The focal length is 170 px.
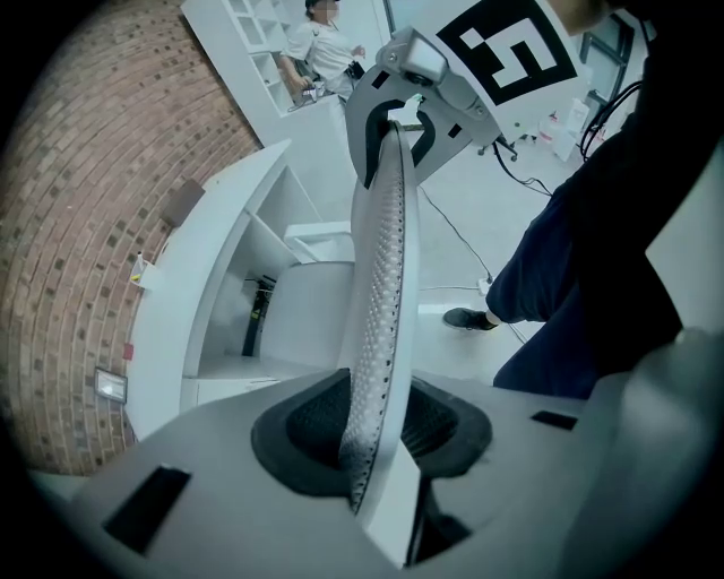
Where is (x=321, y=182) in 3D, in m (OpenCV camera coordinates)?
(-0.353, -0.860, 1.268)

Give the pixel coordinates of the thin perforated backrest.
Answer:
(385, 283)

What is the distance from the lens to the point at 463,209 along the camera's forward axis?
1060 mm

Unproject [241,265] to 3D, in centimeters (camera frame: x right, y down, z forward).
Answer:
(-70.2, -12.0, 85.0)

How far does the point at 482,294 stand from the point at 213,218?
121.6cm

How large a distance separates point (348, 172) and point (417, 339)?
127.6cm

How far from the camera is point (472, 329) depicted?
0.759 meters

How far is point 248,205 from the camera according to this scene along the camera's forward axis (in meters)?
0.437

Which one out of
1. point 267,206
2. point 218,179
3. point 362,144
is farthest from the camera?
point 267,206

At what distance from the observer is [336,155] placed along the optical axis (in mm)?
1051

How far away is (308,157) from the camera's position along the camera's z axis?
1066 mm

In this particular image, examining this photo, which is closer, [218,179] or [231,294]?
[218,179]

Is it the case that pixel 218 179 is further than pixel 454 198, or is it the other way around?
pixel 454 198

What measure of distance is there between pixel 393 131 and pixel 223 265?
0.496 meters

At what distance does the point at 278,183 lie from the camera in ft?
2.187

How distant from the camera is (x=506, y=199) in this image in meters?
1.013

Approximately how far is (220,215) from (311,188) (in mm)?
1115

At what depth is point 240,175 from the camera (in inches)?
19.60
